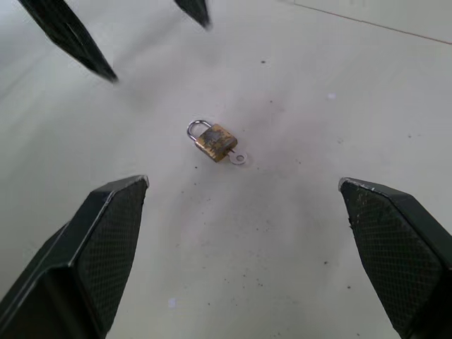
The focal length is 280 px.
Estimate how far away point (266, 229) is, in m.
0.165
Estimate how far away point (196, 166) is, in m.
0.204
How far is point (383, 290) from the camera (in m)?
0.074
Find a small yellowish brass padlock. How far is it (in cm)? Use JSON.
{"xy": [215, 141], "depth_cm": 20.6}
